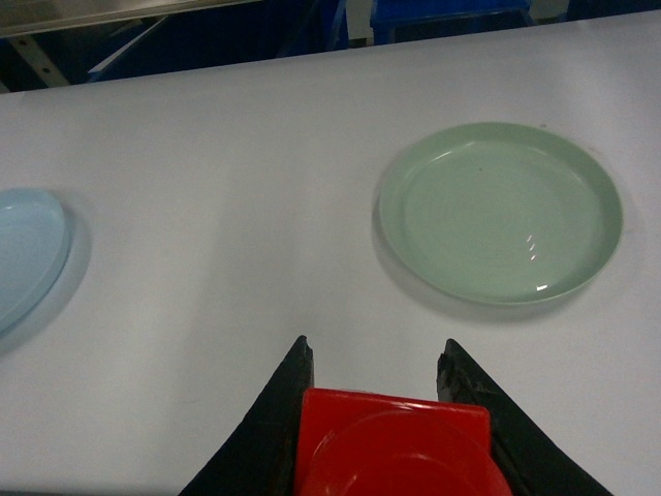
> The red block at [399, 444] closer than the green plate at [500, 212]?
yes
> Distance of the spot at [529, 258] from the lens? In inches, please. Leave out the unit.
12.3
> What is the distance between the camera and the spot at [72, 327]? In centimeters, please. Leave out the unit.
35.1
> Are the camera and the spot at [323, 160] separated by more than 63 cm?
no
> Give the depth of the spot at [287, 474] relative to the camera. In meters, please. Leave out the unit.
0.061
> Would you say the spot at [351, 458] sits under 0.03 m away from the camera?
no
